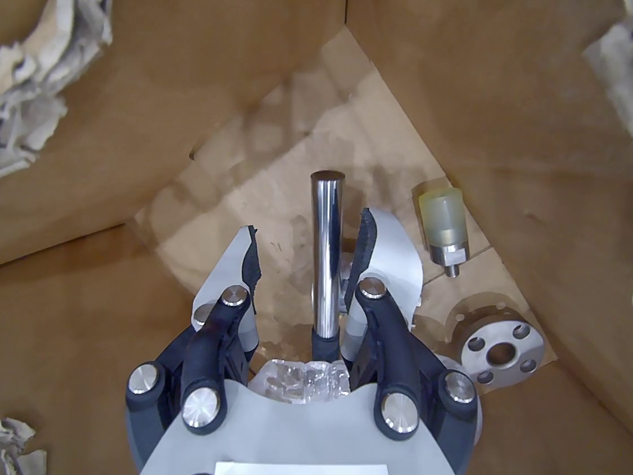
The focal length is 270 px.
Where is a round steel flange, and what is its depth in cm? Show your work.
Location: (499, 355)
Edge pixels: (460, 360), (539, 334)
Apparent size = sqrt((539 - 460)^2 + (360 - 334)^2) = 83 px
Actual size ≈ 5.8 cm
Distance = focal length * actual size / apparent size = 270 * 5.8 / 83 = 18.9 cm
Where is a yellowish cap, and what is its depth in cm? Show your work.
Location: (443, 226)
Edge pixels: (423, 234), (467, 228)
Apparent size = sqrt((467 - 423)^2 + (234 - 228)^2) = 44 px
Actual size ≈ 2.7 cm
Distance = focal length * actual size / apparent size = 270 * 2.7 / 44 = 16.6 cm
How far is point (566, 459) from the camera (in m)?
0.15
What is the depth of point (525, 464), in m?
0.16
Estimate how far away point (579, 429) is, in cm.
15.8
